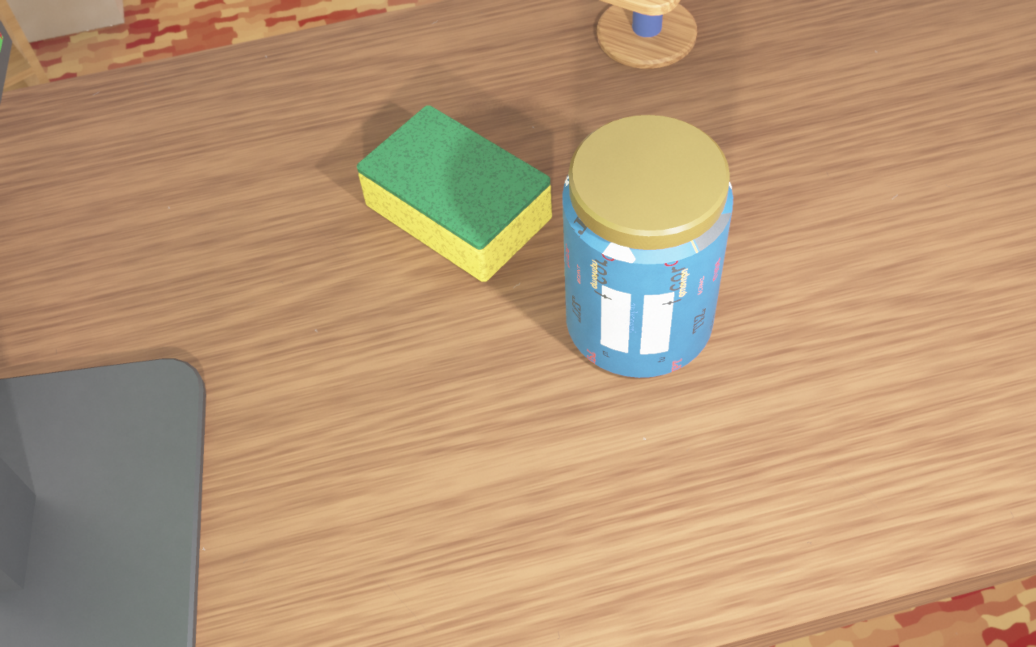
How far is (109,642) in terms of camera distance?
585 millimetres

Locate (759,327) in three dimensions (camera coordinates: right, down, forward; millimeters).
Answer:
(145, 3, 684)

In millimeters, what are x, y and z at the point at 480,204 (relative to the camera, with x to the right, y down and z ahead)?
(-23, -73, 697)

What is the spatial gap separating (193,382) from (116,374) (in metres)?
0.048

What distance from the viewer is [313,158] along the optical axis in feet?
2.555

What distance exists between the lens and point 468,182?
2.322 feet

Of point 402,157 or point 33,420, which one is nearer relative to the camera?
point 33,420

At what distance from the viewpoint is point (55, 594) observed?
1.972 ft

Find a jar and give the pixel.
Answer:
(644,243)

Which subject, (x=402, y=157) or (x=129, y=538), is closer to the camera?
(x=129, y=538)

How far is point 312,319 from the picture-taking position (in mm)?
704

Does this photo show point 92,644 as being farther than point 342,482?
No

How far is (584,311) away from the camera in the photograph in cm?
63.3

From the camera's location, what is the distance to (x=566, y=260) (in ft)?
2.042

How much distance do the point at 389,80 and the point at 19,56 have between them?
4.243 ft

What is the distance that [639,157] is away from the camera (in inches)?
23.00

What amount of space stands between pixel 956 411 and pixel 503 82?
0.378 m

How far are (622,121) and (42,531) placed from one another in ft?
1.258
